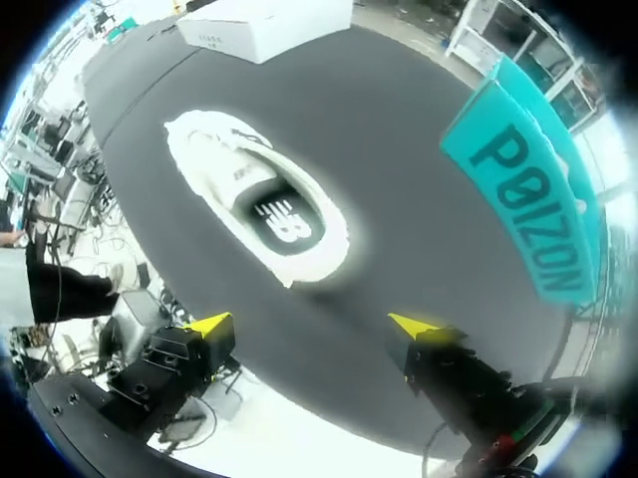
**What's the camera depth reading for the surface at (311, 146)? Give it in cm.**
25.8

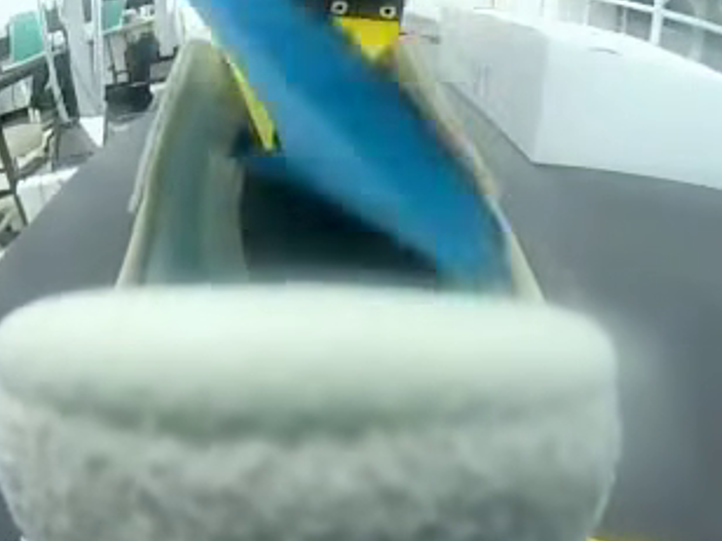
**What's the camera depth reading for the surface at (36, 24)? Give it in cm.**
167.2

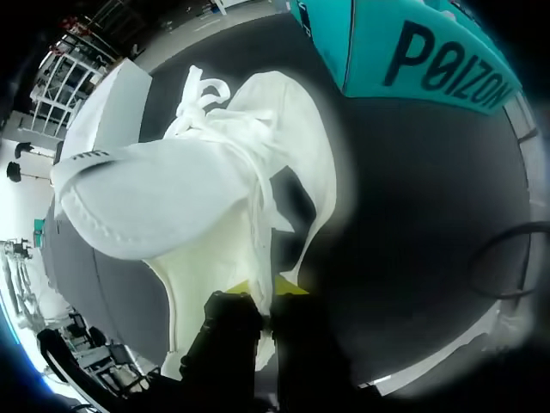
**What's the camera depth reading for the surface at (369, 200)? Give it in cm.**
17.2

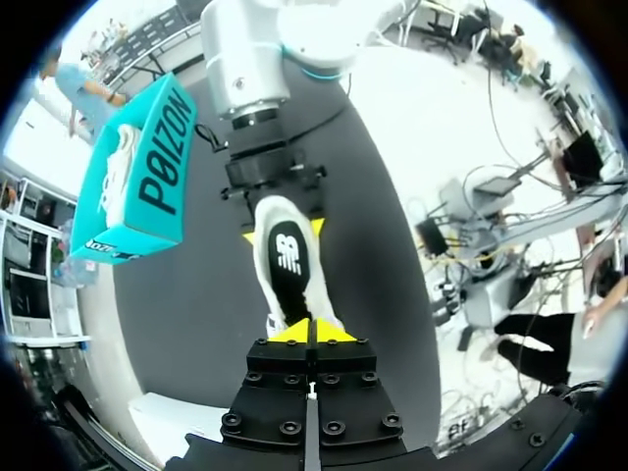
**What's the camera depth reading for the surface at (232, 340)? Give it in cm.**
31.0

